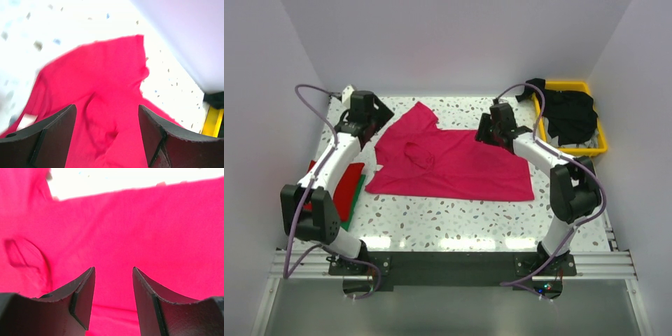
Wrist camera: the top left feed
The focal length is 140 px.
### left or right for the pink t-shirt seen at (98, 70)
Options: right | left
left

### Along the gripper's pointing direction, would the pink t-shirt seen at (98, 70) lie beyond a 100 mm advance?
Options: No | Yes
Yes

